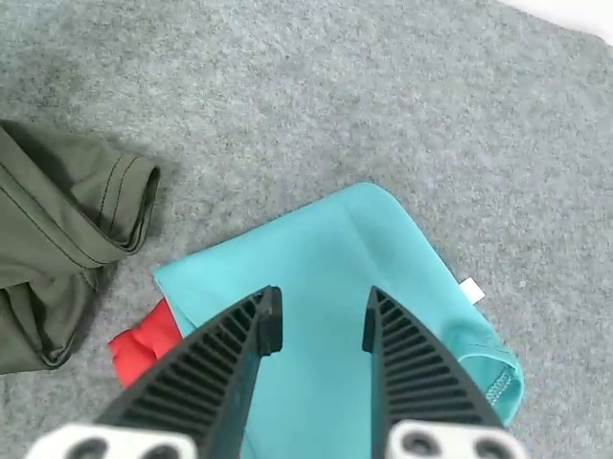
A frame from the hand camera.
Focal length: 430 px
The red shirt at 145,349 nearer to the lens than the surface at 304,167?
yep

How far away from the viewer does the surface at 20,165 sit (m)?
Approximately 0.213 meters.

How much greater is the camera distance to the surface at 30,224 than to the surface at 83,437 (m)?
It's 0.145 meters farther away.

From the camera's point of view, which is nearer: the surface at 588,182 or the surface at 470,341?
Looks like the surface at 470,341.

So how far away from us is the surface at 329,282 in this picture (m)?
About 0.240 meters.

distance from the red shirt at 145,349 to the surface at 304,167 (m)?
Just about 0.163 meters.

